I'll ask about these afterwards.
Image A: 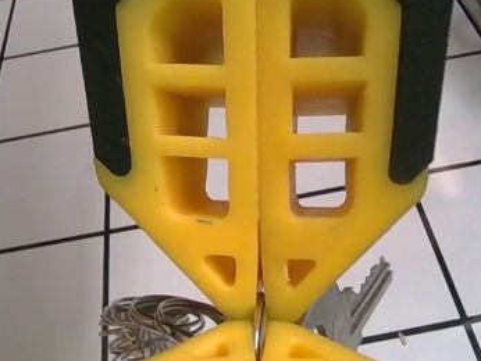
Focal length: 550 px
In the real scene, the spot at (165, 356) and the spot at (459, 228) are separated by 290 mm, point to point.
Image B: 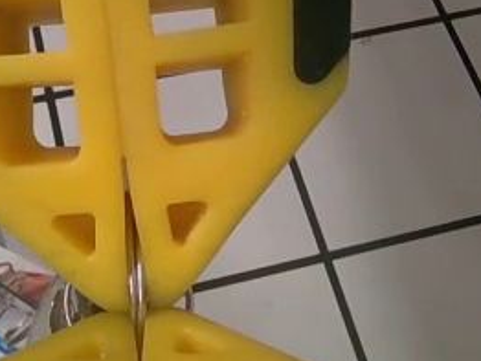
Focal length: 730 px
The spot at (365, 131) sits 346 mm from the camera.
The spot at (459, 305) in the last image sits 326 mm from the camera.
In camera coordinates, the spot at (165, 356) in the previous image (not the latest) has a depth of 80 mm.
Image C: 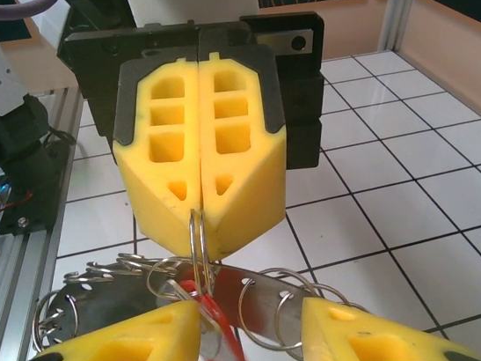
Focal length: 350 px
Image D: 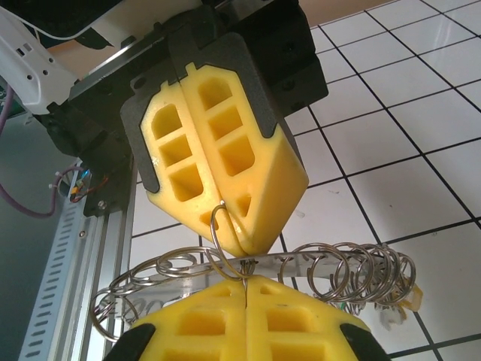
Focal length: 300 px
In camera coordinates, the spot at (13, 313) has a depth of 381 mm.
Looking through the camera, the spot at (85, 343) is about 333 mm away.
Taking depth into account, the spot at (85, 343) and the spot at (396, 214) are 381 mm apart.
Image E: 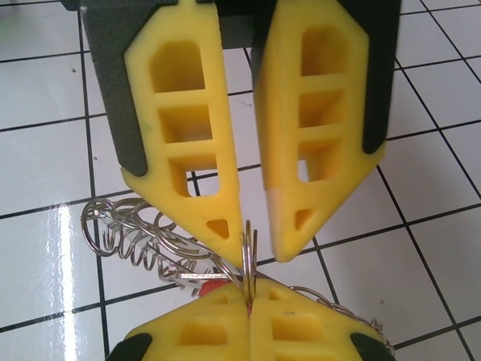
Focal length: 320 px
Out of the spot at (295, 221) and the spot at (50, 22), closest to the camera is the spot at (295, 221).
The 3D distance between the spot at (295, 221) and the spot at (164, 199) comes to 33 mm.
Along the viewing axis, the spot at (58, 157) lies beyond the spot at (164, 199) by 253 mm.
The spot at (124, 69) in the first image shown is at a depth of 80 mm.
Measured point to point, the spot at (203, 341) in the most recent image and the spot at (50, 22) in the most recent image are 473 mm apart.
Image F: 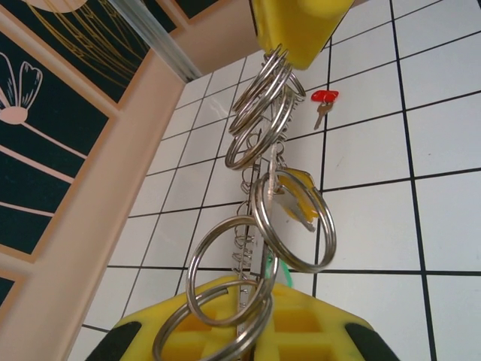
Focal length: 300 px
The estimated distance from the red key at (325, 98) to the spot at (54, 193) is 491 mm.
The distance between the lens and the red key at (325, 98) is 447 mm.
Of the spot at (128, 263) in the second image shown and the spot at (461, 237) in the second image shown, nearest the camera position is the spot at (128, 263) in the second image shown.
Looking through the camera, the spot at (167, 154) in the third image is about 104 mm away.
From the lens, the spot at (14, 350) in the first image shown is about 324 mm away.
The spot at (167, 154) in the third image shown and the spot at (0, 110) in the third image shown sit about 413 mm from each other.
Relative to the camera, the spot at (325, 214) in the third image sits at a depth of 460 mm.
